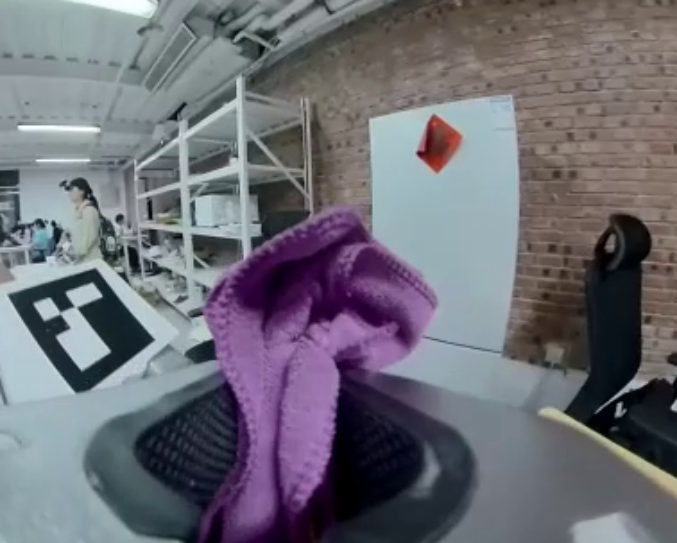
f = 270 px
Pixel column 208, row 86 has a depth from the camera of 2.19 metres.
From the viewpoint of this photo, pixel column 294, row 287 is 0.10 metres away.
Looking through the camera, pixel column 276, row 156 is about 2.04 metres away.
Pixel column 178, row 280 lies at roughly 3.10 metres from the camera.
Seen from the camera, pixel column 319, row 380 lies at a depth of 0.10 metres.
Pixel column 373, row 8 lies at roughly 1.31 metres from the camera.
The photo places pixel column 384, row 81 at a depth of 1.44 metres.
Pixel column 276, row 156 and pixel column 178, row 280 are 2.18 metres apart.
